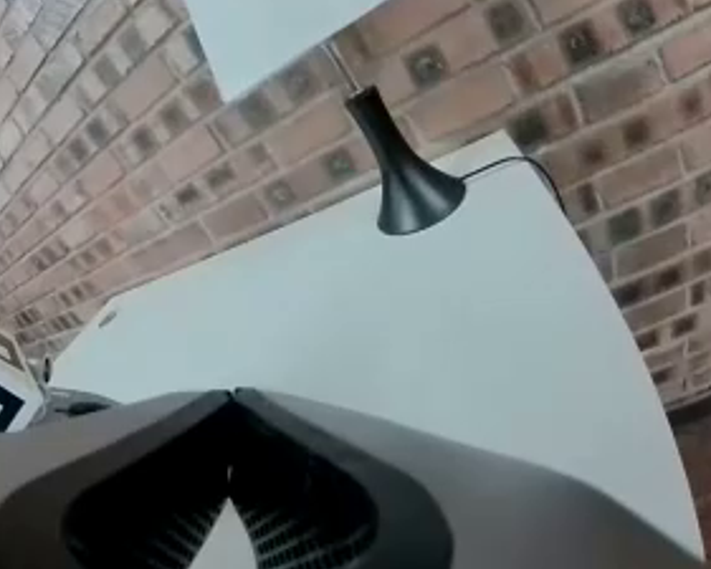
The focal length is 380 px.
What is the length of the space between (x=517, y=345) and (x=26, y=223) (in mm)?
941

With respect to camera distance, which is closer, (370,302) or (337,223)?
(370,302)

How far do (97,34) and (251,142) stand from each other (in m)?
0.29

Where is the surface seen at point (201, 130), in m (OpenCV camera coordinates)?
(-0.211, -0.217, 0.473)

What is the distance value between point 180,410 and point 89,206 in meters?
0.69

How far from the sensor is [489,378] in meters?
0.22

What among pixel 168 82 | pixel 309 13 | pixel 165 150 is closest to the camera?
pixel 309 13

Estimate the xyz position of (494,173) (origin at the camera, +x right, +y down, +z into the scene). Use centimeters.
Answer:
(14.2, -10.5, 37.9)

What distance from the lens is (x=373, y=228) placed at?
420 mm

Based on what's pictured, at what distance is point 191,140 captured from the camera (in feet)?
1.59

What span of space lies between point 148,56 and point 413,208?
40.9 cm

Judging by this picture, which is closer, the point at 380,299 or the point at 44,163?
the point at 380,299

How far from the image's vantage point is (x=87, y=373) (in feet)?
1.56

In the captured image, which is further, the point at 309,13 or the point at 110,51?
the point at 110,51

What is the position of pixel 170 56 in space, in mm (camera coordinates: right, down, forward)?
(-234, -304, 404)

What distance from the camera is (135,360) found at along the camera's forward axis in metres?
0.44

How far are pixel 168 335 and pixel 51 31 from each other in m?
0.51

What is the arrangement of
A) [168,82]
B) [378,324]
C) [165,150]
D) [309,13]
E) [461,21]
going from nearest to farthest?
[309,13]
[378,324]
[461,21]
[168,82]
[165,150]

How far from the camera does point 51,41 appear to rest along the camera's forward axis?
0.38m

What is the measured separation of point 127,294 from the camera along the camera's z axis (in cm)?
69.6

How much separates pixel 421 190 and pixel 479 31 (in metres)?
0.20

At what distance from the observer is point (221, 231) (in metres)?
0.58

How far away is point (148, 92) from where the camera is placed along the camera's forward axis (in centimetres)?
43.7
